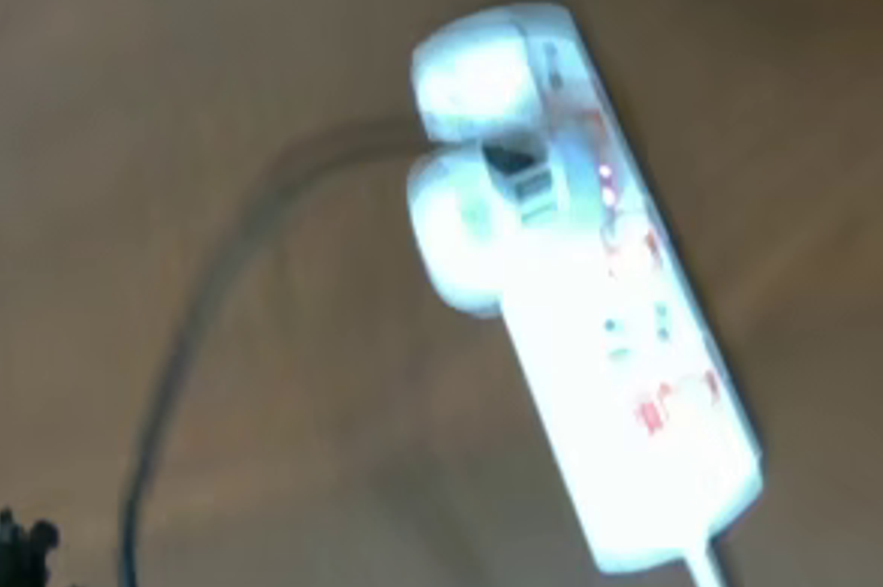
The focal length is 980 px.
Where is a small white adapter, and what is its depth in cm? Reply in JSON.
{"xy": [534, 209], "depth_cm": 34.4}
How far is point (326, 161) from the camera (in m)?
0.431
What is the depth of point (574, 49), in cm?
39.4
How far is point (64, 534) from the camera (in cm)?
41.6
